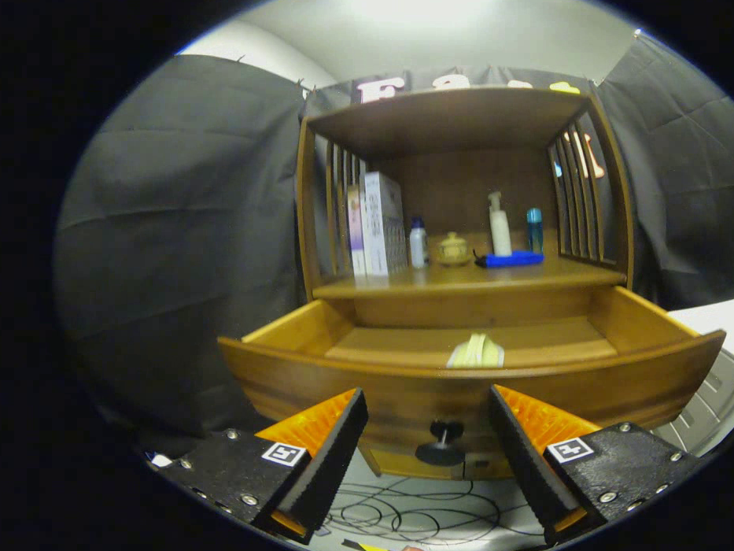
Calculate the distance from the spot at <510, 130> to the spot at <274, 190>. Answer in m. 0.934 metres.
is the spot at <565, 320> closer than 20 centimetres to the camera No.
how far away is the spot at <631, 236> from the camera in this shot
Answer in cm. 22.7 centimetres.
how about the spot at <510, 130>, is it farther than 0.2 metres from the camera Yes.
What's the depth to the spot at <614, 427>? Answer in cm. 4.4 centimetres.
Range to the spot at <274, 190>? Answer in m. 1.025 metres.
